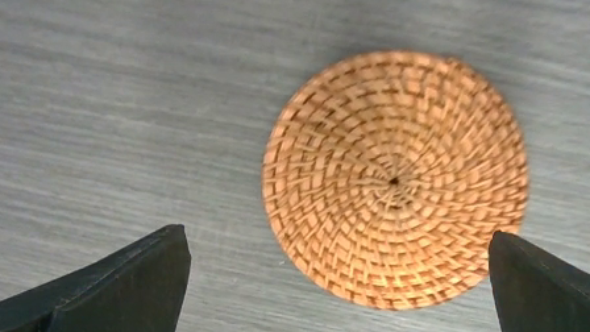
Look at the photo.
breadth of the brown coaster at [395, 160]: 10.5 cm.
